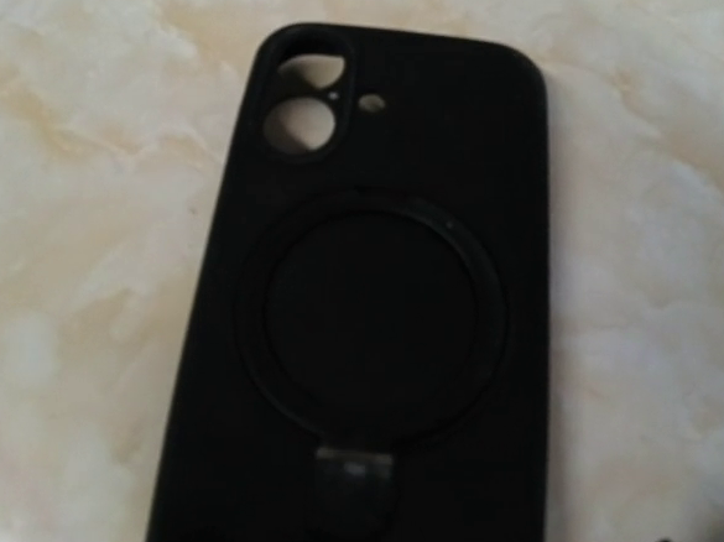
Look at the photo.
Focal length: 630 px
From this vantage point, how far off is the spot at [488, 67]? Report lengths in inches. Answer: 6.1 in
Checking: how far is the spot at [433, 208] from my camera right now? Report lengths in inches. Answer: 5.5 in
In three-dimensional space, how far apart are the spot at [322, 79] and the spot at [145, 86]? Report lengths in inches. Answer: 2.0 in
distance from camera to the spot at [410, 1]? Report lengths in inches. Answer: 7.0 in
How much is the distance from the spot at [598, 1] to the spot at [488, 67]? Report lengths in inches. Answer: 2.4 in
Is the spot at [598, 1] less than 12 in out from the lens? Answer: Yes
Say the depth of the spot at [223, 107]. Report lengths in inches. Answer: 6.4 in
